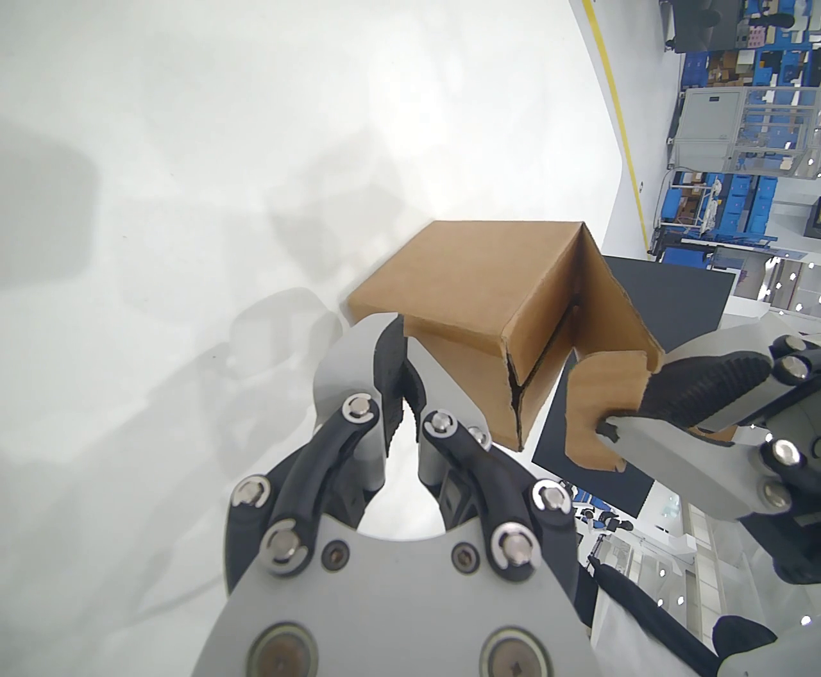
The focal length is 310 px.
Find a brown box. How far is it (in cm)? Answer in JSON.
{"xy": [500, 299], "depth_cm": 11.3}
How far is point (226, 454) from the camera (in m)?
0.126
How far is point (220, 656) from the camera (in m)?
0.046
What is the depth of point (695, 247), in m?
5.249
